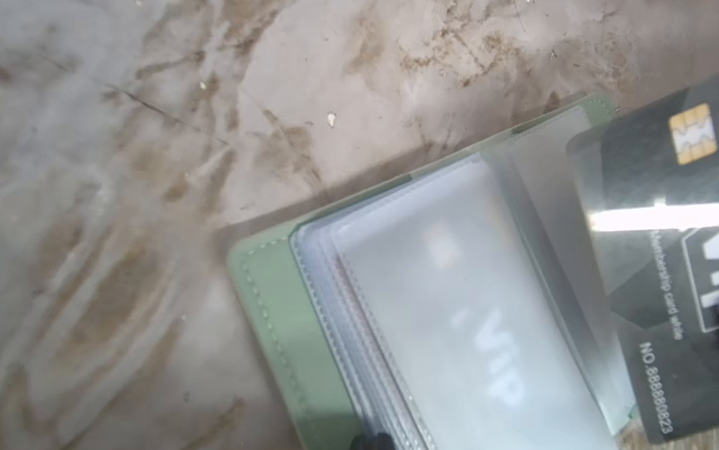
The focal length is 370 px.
In the depth comparison of pixel x=534, y=63 and pixel x=509, y=316, the closer one is pixel x=509, y=316.
The scene depth at pixel x=302, y=134 is 4 inches.
As the crow flies, pixel x=509, y=316 to pixel x=601, y=44 is 5 inches.
The estimated depth of pixel x=632, y=424 from the camera is 5 inches.
For pixel x=694, y=66 versus pixel x=681, y=199, closer to the camera is pixel x=681, y=199.
Pixel x=302, y=134 and pixel x=632, y=424 sit about 6 inches from each other.
